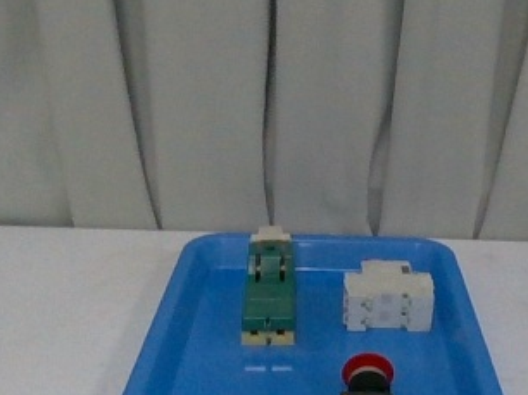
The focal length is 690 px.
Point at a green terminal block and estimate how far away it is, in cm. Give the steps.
Pixel: (268, 321)
Endpoints: (245, 285), (294, 285)
Size in the image = 294 − 245 = 49 px
Actual size ≈ 4.2 cm
Depth = focal length × actual size / size in the image = 690 × 4.2 / 49 = 59.1 cm
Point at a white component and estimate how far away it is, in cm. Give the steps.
Pixel: (387, 295)
Endpoints: (344, 295), (433, 295)
Size in the image = 433 − 344 = 89 px
Actual size ≈ 7.6 cm
Depth = focal length × actual size / size in the image = 690 × 7.6 / 89 = 58.9 cm
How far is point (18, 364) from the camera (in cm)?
54.6
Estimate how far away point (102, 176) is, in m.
0.711
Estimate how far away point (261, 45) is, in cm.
63.0
